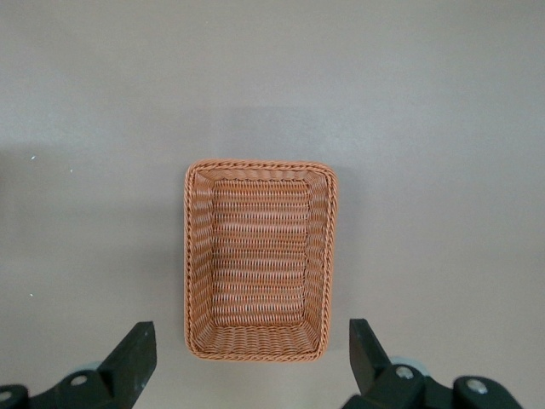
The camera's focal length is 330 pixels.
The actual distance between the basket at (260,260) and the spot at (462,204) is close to 0.375 metres.
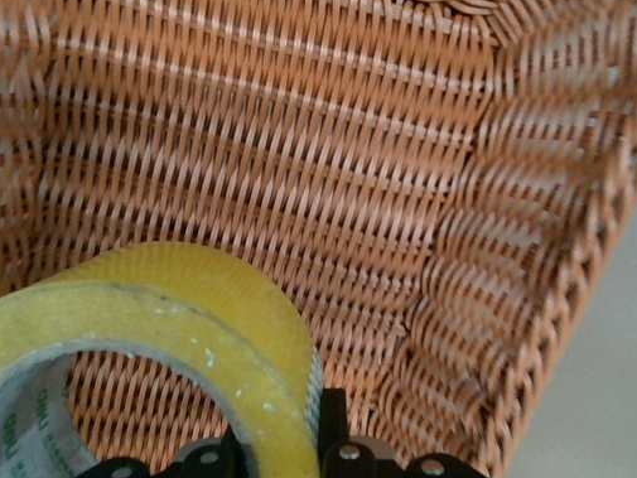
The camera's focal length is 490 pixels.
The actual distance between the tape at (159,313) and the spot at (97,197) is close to 0.125 metres.
